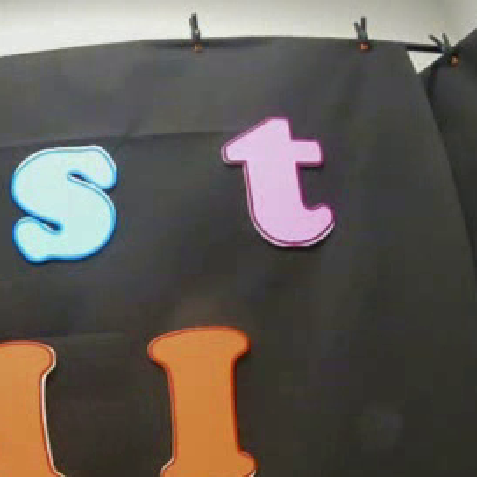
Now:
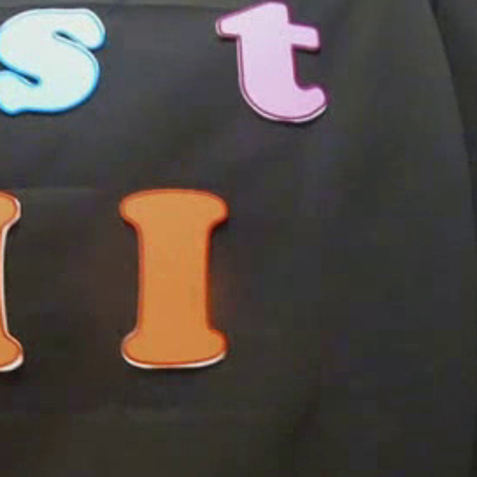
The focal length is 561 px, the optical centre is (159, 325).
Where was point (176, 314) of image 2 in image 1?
[208, 443]
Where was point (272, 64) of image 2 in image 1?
[279, 187]
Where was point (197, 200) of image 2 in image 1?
[219, 337]
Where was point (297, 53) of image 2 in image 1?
[301, 171]
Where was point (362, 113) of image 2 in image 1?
[367, 222]
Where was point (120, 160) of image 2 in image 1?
[143, 300]
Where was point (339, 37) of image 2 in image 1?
[340, 144]
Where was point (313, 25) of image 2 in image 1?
[314, 138]
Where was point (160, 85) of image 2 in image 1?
[174, 220]
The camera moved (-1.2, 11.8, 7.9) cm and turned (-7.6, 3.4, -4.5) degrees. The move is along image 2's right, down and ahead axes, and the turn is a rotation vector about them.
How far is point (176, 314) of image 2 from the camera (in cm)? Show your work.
Same point in image 1: (208, 443)
Lens distortion: too large to triangulate
Depth ≈ 86.5 cm
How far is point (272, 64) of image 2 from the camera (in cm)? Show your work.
Same point in image 1: (279, 187)
Lens distortion: too large to triangulate
Depth ≈ 86.9 cm
